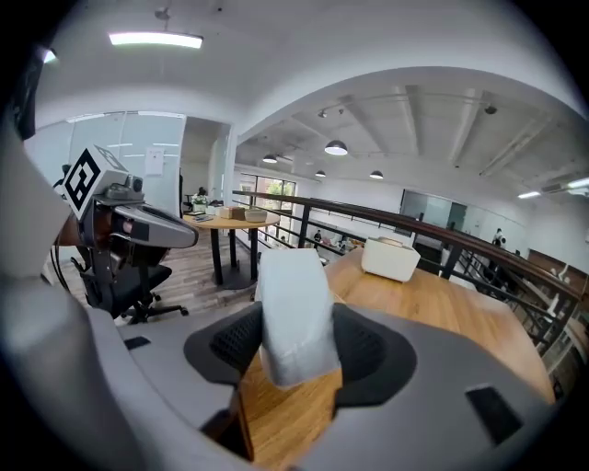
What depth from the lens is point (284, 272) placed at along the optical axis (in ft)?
0.349

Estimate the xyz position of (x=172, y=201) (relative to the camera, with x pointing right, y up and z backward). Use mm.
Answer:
(-2208, 609, -1976)

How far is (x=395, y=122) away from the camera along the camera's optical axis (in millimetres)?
2807

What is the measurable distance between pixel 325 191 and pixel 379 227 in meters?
3.328

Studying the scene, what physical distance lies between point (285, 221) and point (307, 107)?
5208 mm

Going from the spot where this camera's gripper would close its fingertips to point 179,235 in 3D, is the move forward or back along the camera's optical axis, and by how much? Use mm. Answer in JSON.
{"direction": "forward", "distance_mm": 28}

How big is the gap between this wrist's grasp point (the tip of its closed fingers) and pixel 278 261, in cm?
3.3

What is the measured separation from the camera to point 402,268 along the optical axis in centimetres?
44.8

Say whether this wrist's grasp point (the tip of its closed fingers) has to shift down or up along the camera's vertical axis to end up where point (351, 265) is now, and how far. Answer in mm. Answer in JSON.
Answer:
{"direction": "down", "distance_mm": 79}

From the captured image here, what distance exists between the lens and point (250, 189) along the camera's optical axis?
6.426 meters

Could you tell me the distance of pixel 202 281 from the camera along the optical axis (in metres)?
1.385

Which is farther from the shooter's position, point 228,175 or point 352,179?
point 352,179

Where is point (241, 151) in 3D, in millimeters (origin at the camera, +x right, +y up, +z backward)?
(-2262, 3520, -5062)

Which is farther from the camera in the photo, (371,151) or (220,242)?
(371,151)

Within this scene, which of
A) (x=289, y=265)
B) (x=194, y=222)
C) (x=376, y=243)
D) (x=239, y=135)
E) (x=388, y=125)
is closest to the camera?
(x=289, y=265)

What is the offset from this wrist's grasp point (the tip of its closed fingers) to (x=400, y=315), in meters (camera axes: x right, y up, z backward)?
(0.305, -0.173, -0.203)

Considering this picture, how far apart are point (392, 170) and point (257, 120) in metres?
5.522

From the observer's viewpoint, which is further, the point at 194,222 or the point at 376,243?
the point at 194,222

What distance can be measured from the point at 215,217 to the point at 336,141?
286.1 cm

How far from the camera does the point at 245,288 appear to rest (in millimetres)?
1433

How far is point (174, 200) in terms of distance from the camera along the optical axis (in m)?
1.990

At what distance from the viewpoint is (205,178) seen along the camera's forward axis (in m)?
4.681

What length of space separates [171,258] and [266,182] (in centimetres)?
573.5

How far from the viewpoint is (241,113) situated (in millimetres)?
2226

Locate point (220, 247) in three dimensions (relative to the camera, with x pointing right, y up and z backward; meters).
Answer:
(-1.370, -0.219, -2.342)

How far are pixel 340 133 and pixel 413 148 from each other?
109.52 inches

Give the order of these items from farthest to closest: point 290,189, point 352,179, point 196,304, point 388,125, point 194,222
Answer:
point 290,189 → point 352,179 → point 388,125 → point 196,304 → point 194,222
